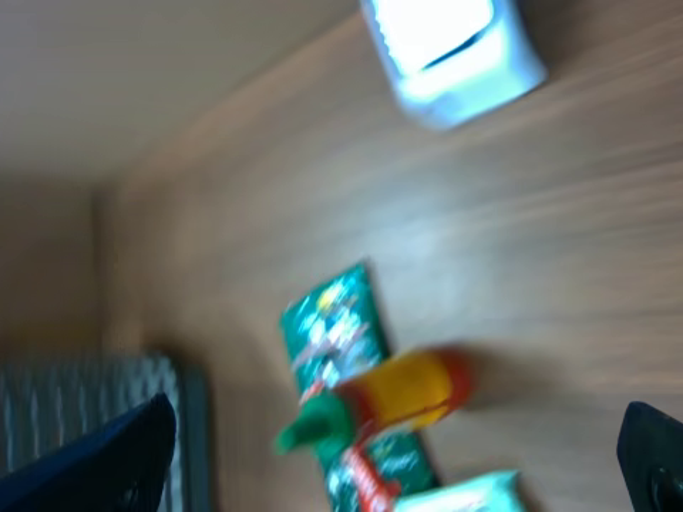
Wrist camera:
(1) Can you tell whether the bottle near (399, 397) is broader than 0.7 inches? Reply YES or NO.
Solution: YES
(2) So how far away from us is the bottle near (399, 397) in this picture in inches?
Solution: 12.5
